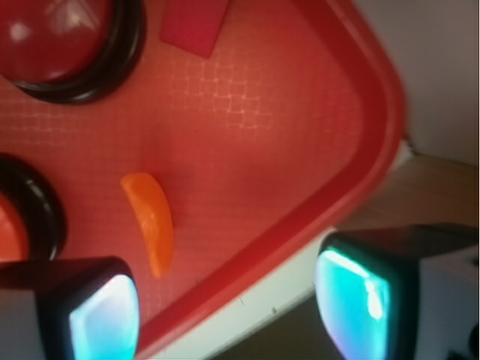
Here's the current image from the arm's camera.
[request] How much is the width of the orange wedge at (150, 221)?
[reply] I'd put it at 0.018 metres.
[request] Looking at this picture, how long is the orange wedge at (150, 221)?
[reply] Roughly 0.057 metres.
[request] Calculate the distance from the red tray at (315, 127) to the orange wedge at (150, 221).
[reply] Roughly 0.114 metres.
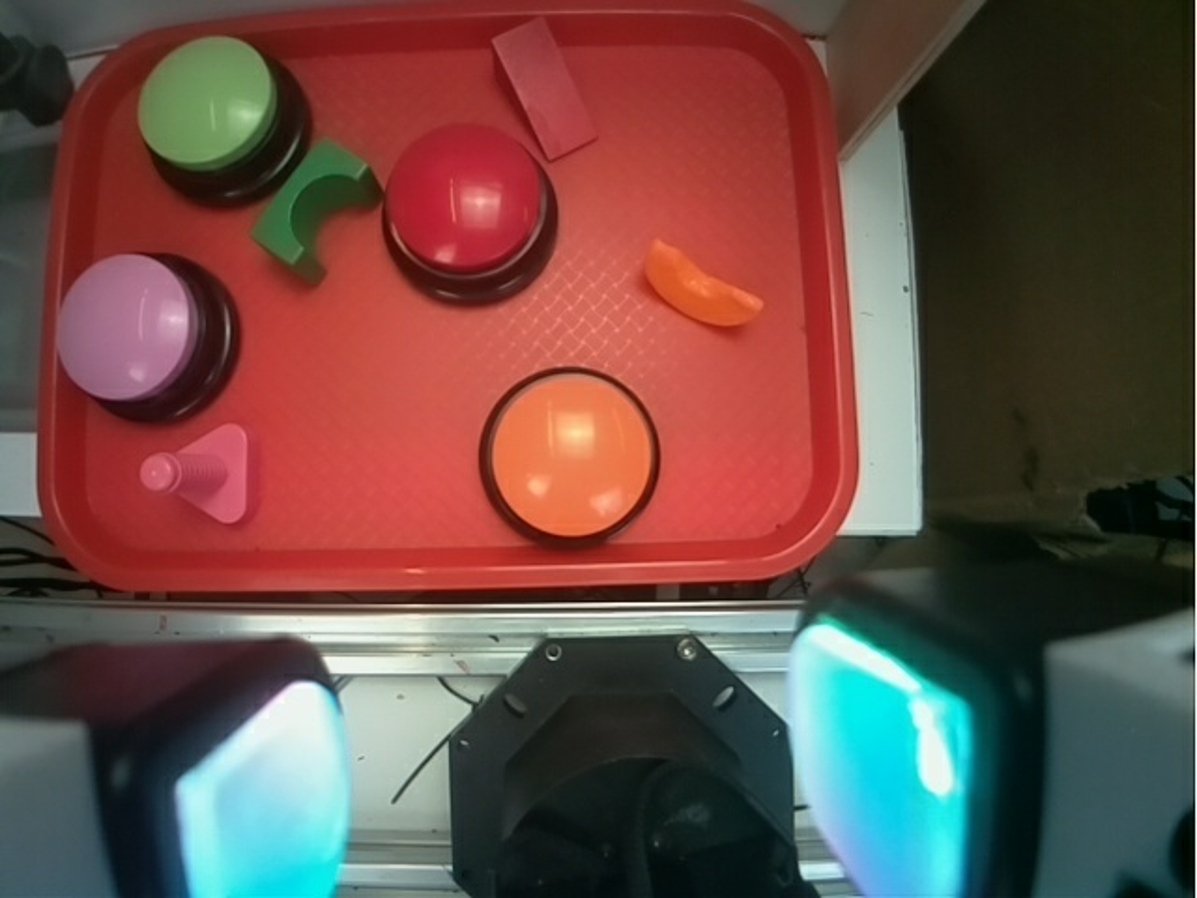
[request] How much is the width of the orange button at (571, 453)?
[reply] I'd put it at 0.082 metres.
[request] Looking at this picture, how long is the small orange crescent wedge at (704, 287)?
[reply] Roughly 0.060 metres.
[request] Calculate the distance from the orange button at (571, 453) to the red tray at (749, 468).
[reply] Roughly 0.099 metres.
